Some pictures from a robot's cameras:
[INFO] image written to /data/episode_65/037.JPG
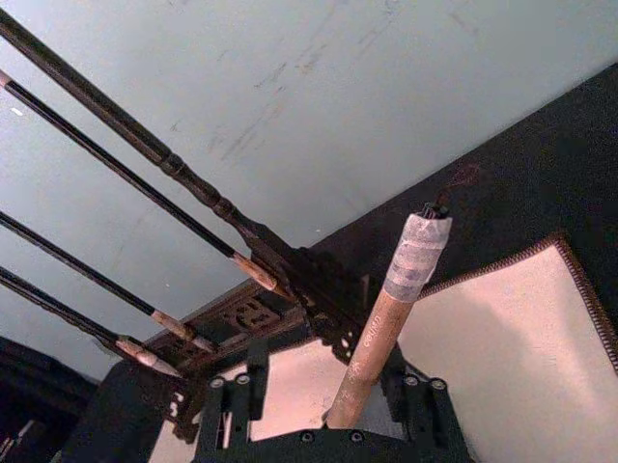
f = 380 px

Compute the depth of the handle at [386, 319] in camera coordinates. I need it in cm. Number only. 15.1
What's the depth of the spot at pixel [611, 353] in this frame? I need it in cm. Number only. 18.2
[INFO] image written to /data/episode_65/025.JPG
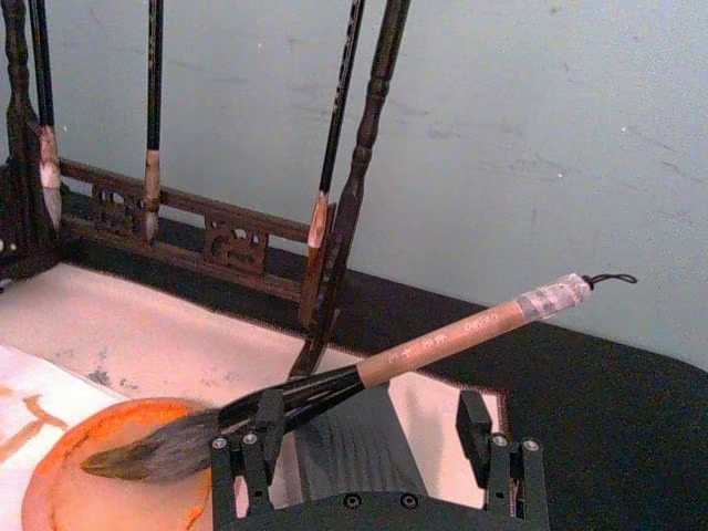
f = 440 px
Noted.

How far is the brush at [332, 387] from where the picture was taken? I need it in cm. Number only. 20.7
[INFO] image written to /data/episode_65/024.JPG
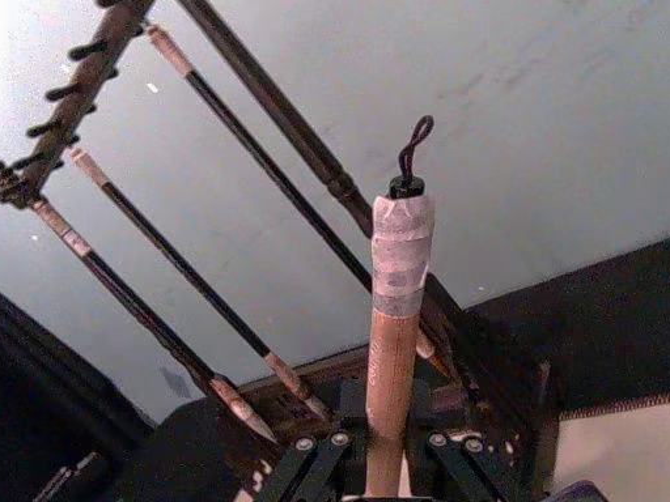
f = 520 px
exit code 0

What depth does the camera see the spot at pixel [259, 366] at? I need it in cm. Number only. 75.5
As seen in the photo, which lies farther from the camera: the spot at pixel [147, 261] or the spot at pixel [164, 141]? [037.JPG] spot at pixel [147, 261]
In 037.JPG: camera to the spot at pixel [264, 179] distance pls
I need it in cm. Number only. 44.3
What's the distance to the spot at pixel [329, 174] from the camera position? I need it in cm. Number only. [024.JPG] 25.2
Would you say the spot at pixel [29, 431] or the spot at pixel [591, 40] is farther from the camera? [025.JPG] spot at pixel [591, 40]
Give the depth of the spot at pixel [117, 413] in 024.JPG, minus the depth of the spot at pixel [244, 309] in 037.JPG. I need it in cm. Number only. 71.9
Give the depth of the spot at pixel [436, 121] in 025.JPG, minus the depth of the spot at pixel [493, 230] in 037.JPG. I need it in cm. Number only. 13.4
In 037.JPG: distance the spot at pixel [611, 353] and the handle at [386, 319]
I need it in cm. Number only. 12.2
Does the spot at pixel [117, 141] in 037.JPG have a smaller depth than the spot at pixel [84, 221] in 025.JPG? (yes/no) no
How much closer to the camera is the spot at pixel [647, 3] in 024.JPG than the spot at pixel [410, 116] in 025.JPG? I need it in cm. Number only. 12.9
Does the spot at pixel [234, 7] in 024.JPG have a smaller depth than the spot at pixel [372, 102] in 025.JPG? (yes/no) no
